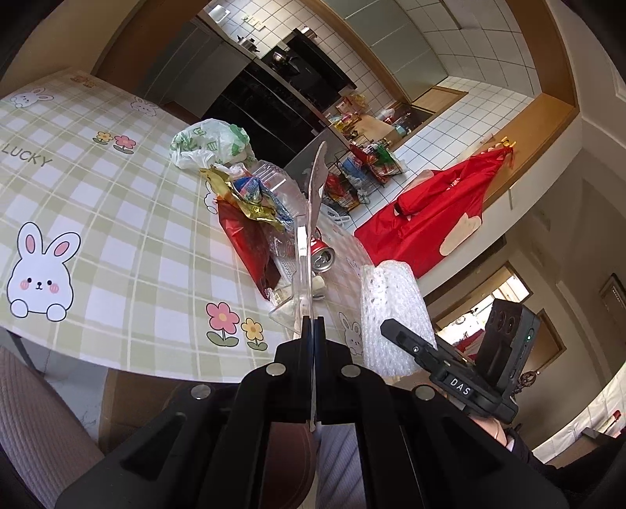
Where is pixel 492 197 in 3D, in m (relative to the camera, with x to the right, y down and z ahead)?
(0.922, -0.319, 0.940)

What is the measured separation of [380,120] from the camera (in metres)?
2.006

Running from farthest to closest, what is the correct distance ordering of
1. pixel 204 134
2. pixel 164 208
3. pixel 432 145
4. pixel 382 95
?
pixel 382 95
pixel 432 145
pixel 204 134
pixel 164 208

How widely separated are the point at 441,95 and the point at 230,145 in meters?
2.448

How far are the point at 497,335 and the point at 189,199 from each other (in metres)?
0.430

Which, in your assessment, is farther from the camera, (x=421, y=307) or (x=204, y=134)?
(x=204, y=134)

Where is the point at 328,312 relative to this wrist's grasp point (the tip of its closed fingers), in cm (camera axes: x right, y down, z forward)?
(3.2, 6.1, 30.2)

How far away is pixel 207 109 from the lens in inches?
64.15

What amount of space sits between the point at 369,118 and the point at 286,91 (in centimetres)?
97.3

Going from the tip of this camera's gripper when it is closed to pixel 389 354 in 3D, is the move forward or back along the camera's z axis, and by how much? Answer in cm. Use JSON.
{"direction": "forward", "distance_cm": 7.7}

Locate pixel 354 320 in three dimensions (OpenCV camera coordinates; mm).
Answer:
(91, 127, 494)

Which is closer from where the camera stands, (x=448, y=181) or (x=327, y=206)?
(x=448, y=181)

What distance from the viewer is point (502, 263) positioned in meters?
3.516

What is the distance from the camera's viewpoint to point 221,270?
0.940 ft

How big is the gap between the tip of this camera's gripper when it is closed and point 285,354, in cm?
3.9

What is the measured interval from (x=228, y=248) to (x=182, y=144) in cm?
20.0

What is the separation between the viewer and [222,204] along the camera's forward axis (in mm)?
281

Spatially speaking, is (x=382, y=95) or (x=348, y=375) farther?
(x=382, y=95)

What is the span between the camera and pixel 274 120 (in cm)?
183.0

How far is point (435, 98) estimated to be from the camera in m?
1.770

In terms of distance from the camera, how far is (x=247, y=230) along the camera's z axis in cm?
30.2

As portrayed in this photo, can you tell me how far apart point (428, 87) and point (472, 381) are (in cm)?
288.0

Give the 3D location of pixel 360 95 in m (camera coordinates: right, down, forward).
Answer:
(0.532, -1.775, 2.121)

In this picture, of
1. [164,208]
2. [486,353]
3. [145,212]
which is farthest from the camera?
[164,208]

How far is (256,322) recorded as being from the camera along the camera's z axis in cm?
27.9

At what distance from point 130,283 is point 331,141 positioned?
215.4cm

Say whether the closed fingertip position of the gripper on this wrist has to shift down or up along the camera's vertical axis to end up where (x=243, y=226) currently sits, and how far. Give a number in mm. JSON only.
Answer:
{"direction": "up", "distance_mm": 77}
